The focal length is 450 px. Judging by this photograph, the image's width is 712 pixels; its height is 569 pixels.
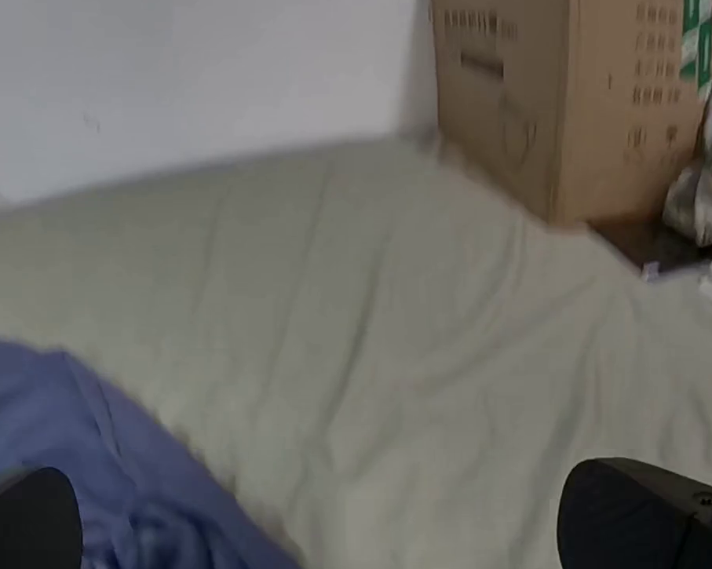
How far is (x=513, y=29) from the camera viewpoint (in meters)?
0.58

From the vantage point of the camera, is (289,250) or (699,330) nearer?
(699,330)

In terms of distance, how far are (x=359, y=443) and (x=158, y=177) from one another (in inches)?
35.60

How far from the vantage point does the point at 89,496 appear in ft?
1.09

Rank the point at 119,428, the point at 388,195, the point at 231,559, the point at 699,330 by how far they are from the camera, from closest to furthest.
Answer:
1. the point at 231,559
2. the point at 119,428
3. the point at 699,330
4. the point at 388,195

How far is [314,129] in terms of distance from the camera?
1118mm

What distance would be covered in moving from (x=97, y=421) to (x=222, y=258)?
32.3 centimetres

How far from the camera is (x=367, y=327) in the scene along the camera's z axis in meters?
0.51

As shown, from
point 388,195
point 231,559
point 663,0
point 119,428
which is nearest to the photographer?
point 231,559

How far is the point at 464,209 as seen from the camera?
0.73 m

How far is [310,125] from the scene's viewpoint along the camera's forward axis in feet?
3.64

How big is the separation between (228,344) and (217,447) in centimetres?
14.4

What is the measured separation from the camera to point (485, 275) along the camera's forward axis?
1.890 ft

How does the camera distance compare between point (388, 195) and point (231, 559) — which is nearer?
point (231, 559)

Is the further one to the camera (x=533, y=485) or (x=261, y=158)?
(x=261, y=158)

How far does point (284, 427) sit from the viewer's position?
402 mm

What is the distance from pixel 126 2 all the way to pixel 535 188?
0.99 meters

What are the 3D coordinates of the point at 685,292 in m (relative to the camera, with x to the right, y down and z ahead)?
(0.448, 0.019, 0.504)

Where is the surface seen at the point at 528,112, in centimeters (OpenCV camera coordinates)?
(26.6, -25.5, 61.4)

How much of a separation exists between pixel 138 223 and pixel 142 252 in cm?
13.6

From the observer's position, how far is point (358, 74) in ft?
3.49

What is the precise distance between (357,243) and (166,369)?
0.33 m

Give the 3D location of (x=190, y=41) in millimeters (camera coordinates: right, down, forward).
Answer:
(-396, -583, 921)
